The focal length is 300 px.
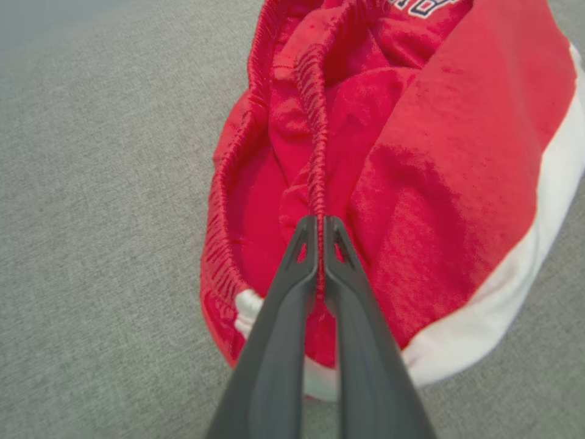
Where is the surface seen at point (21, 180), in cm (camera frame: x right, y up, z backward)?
(-15.3, 2.2, -16.7)

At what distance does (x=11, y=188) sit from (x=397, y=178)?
0.670 feet

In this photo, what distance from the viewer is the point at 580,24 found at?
0.199 m

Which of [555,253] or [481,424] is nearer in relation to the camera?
[481,424]

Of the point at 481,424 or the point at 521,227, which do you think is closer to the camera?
the point at 521,227

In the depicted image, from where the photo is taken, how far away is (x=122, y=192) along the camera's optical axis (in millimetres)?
158

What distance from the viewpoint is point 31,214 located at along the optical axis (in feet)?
0.514

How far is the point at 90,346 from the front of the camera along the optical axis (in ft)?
0.419

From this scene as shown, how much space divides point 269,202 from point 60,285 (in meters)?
0.103

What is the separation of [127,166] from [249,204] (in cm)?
7.6

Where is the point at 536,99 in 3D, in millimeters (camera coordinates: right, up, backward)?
(103, 51, -115)

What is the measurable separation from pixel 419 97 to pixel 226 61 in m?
0.140

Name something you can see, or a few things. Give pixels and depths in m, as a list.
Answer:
- shorts [453, 152]: 0.103 m

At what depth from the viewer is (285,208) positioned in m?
0.135

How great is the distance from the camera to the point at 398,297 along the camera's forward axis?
103 millimetres

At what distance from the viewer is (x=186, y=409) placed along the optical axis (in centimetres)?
11.7

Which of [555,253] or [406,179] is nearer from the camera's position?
[406,179]

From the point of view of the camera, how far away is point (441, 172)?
102mm
